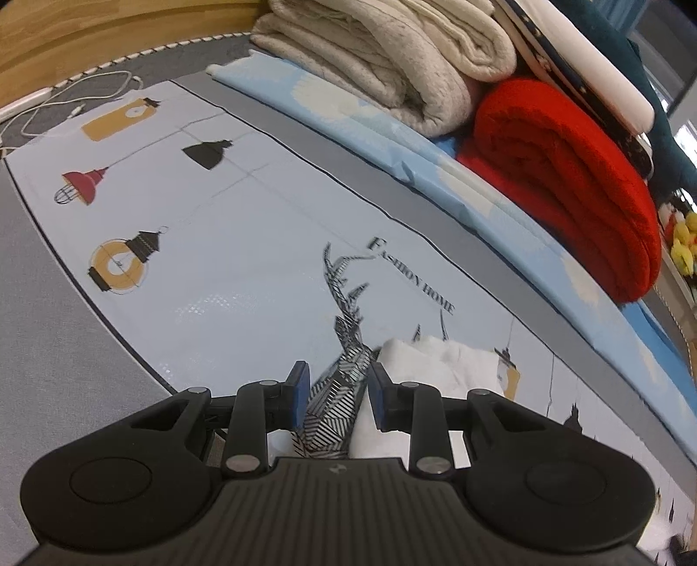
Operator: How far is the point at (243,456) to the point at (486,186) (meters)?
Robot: About 0.607 m.
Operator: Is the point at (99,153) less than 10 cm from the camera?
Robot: No.
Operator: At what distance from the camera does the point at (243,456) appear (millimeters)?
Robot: Close to 62 mm.
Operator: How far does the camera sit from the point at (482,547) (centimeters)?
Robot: It's roughly 3.6 cm from the lens.
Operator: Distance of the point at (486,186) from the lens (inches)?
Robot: I'd say 21.3 in.
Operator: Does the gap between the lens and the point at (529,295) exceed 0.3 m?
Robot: Yes.
